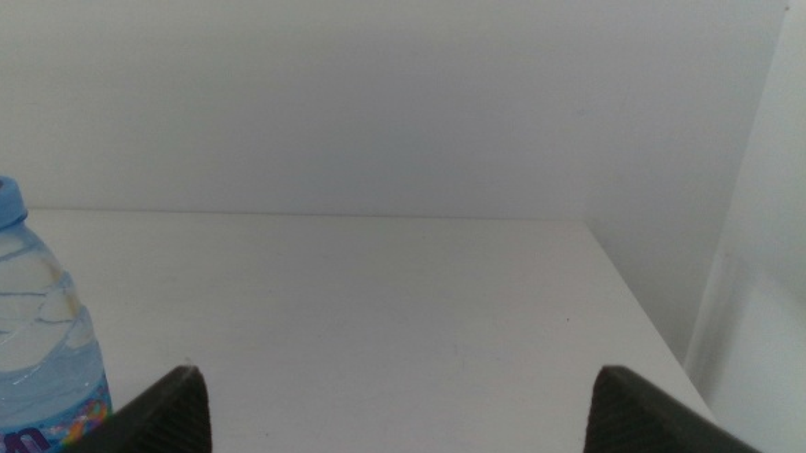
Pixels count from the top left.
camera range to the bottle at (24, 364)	0.27 meters.
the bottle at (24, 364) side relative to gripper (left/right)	Left.
